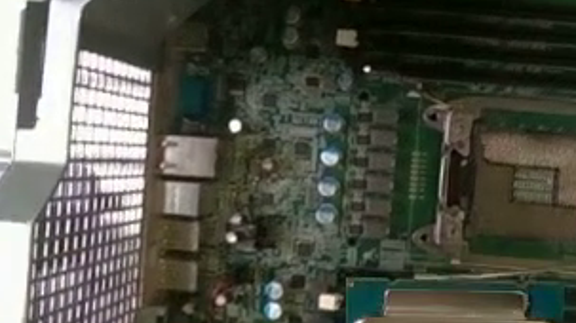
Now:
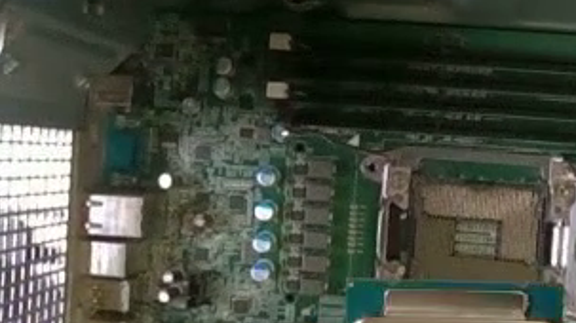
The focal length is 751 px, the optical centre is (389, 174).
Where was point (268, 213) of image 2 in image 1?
[334, 159]
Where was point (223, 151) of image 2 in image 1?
[289, 99]
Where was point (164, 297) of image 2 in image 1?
[232, 238]
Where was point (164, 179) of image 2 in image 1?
[234, 124]
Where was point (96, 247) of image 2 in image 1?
[170, 187]
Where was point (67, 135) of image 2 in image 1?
[148, 75]
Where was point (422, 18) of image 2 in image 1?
out of view
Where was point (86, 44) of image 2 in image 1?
out of view
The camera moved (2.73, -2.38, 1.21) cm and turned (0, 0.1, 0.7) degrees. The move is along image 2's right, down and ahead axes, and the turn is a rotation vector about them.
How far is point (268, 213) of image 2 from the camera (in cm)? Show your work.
In image 1: (334, 159)
Lens distortion: small
Without the rotation = (334, 159) rotated by (0, -0.1, -0.7) degrees = (333, 160)
Shift in x = 333 − 268 = 65 px
Pixels from centre = 333 − 389 = -56 px
Depth = (focal length × move right − pixels from centre × move ahead) ÷ shift = (751 × 2.73 − (-56) × 1.21) ÷ 65 = (2050.23 − (-67.76)) ÷ 65 = 2117.99 ÷ 65 = 32.6 cm
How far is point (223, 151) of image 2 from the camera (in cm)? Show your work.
In image 1: (289, 99)
Lens distortion: small
Without the rotation = (289, 99) rotated by (0, -0.1, -0.7) degrees = (287, 100)
Shift in x = 287 − 223 = 64 px
Pixels from centre = 287 − 389 = -102 px
Depth = (focal length × move right − pixels from centre × move ahead) ÷ shift = (751 × 2.73 − (-102) × 1.21) ÷ 64 = (2050.23 − (-123.42)) ÷ 64 = 2173.65 ÷ 64 = 34.0 cm
